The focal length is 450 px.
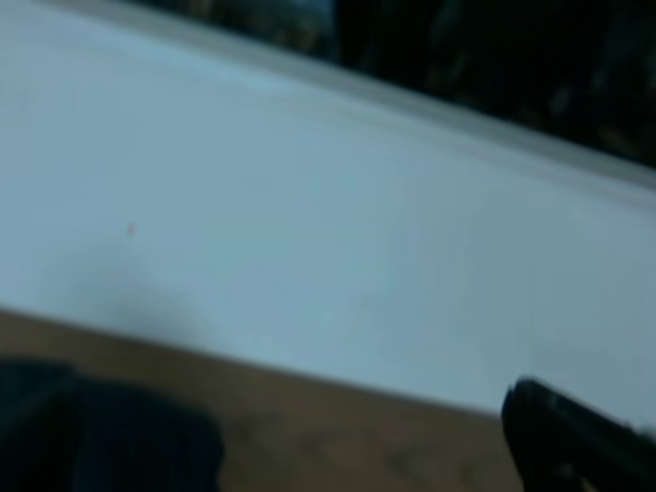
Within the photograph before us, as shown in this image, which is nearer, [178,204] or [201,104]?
[201,104]

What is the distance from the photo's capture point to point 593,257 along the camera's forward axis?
513mm

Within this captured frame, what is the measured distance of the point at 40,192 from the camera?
447 millimetres

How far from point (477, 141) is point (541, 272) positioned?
0.184 m

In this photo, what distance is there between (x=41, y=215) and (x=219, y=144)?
0.220 meters

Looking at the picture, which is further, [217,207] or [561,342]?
[561,342]

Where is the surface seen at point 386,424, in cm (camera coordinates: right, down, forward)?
(7.5, 23.5, 58.8)

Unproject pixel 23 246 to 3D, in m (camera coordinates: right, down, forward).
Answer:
(-0.350, 0.001, 0.483)

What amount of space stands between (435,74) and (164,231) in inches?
12.96

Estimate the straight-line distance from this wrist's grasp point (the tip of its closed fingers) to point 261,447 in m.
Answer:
0.458

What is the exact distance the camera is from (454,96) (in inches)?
18.38

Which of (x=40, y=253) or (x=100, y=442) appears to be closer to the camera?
(x=100, y=442)

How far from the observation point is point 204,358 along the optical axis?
1.877ft

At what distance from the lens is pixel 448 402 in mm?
650

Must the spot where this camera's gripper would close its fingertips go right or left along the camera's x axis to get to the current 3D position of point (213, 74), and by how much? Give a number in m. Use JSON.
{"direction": "left", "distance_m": 0.095}

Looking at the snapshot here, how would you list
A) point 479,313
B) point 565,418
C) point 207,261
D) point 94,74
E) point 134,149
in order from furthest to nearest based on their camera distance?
point 479,313 > point 207,261 > point 134,149 > point 94,74 > point 565,418

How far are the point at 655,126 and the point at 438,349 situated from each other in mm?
348

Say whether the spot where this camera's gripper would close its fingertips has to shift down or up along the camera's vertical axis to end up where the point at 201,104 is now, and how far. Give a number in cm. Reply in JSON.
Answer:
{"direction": "up", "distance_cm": 16.5}

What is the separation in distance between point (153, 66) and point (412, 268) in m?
0.336

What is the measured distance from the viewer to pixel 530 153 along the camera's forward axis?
453 millimetres

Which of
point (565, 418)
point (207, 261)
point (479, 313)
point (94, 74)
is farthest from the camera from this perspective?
point (479, 313)

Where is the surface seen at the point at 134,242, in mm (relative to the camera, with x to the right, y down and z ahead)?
(-218, -4, 484)

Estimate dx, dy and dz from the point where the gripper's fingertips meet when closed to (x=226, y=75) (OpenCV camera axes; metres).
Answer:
(-0.084, -0.187, 0.299)

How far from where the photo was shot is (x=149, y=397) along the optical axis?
448mm

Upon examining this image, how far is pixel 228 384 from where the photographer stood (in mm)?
555

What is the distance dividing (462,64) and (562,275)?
0.859 ft

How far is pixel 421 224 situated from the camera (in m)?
0.481
